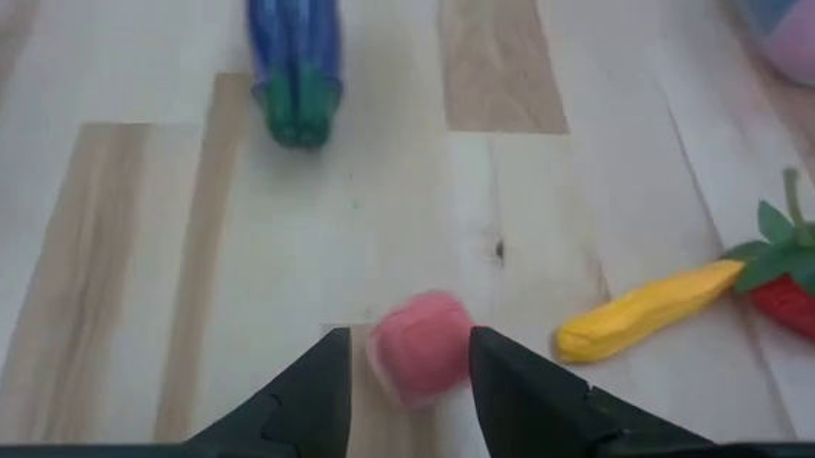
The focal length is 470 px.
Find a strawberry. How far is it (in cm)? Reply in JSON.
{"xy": [782, 280], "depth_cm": 13.2}
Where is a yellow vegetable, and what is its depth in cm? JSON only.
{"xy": [605, 331], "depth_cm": 13.1}
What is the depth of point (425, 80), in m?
0.183
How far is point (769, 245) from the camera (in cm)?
13.8
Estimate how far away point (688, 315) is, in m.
0.145
